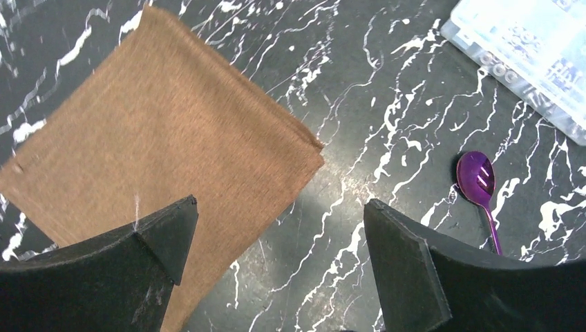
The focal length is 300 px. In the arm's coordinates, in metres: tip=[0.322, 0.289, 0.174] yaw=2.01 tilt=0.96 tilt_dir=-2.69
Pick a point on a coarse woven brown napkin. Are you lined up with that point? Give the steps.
Coarse woven brown napkin: at (167, 131)
Spot straight below the gripper: (285, 200)
Error right in the picture ≈ -0.119 m
Error up in the picture ≈ 0.071 m
Picture right, in the arm's axes = (cos(yaw), sin(yaw)) = (cos(2.01), sin(2.01)) = (-0.425, 0.905)
Picture up, in the arm's axes = (-sin(yaw), cos(yaw)) = (-0.905, -0.425)
Move = error right * picture right + error up * picture up = -0.119 * (-0.425, 0.905) + 0.071 * (-0.905, -0.425) = (-0.014, -0.138) m
Target = tip + move = (0.322, 0.289) + (-0.014, -0.138) = (0.308, 0.151) m
Distance to move = sqrt((-0.014)^2 + (-0.138)^2) = 0.139 m
Lined up (within 0.02 m)? 0.139 >= 0.02, so no
